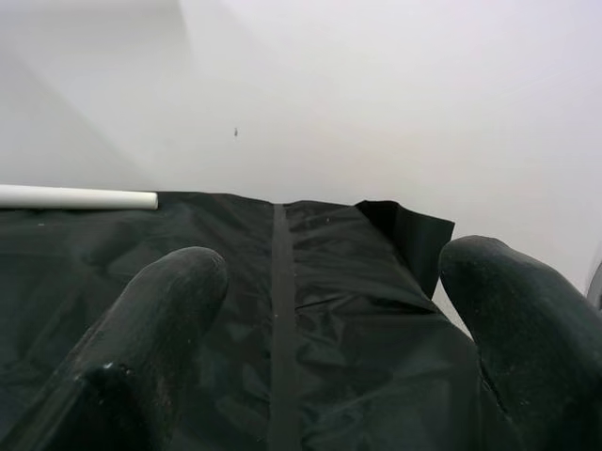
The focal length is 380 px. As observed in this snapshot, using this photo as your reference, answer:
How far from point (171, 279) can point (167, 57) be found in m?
0.551

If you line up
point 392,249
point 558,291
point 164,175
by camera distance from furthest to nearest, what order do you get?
point 164,175 → point 392,249 → point 558,291

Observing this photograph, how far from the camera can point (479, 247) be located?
0.089m

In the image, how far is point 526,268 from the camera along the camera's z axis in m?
0.076

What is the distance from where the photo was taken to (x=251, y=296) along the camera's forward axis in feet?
1.048

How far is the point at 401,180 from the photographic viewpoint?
60.8 cm

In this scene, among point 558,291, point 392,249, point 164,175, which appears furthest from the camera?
point 164,175

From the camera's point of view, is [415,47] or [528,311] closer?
[528,311]

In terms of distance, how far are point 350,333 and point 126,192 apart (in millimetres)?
406

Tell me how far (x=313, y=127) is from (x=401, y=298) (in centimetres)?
33.7

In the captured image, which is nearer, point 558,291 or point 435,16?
point 558,291

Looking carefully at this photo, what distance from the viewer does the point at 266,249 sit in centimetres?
42.4

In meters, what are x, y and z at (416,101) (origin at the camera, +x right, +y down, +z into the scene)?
(0.171, -0.179, 0.569)

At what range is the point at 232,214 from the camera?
20.97 inches

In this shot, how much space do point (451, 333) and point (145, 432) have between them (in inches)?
9.89

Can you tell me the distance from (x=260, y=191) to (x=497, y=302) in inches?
21.38

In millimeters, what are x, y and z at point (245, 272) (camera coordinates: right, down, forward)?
(-55, 50, 362)

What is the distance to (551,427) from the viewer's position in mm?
64

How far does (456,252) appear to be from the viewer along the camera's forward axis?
94mm

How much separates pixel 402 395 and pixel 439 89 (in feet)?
1.576

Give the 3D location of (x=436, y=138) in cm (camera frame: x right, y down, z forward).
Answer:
(20.9, -12.8, 58.7)

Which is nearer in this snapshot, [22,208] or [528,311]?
[528,311]

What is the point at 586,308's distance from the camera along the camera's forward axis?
6.5 centimetres
